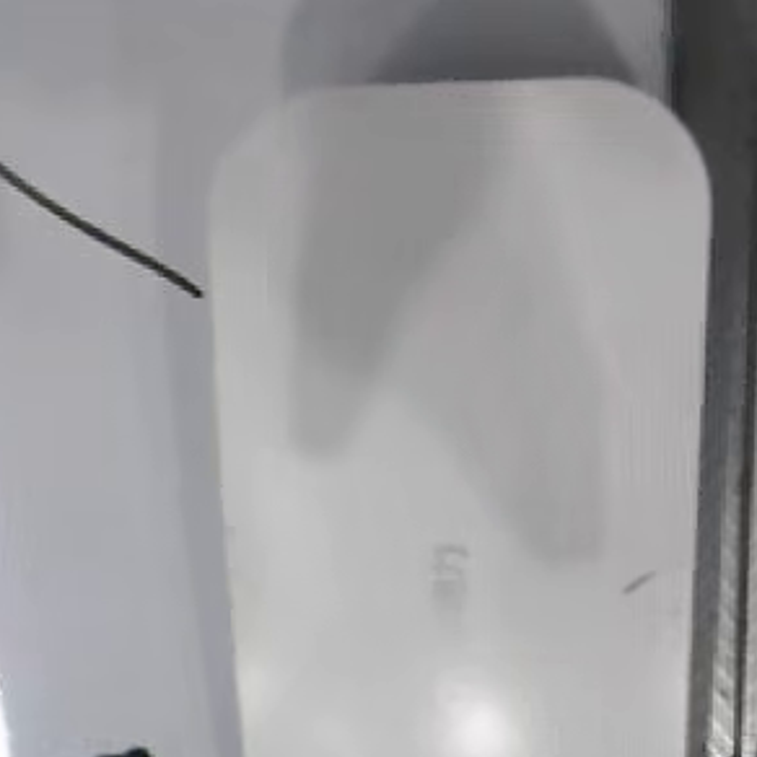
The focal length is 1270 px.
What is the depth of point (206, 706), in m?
0.22
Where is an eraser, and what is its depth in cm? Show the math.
Location: (454, 532)
Endpoints: (229, 549), (693, 549)
Size in pixels = 693 - 229 = 464 px
Physical size: about 6.3 cm
Depth = focal length * physical size / size in pixels = 1270 * 6.3 / 464 = 17.2 cm
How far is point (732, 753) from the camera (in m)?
0.20
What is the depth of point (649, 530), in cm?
16.4
